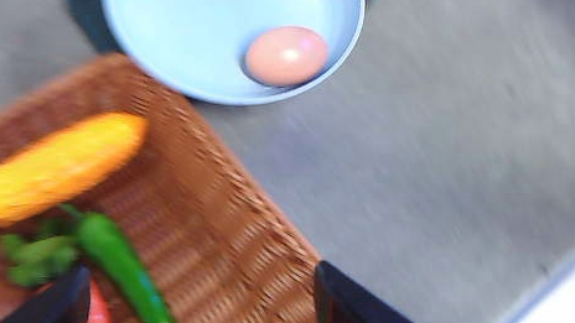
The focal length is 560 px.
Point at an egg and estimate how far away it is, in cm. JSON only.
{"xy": [286, 56], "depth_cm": 46.2}
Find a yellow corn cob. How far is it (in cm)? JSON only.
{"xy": [55, 168], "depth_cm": 40.3}
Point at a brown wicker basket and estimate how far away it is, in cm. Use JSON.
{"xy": [228, 264], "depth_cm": 42.3}
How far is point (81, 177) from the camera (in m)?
0.412
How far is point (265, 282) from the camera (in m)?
0.402
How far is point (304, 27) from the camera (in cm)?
48.0
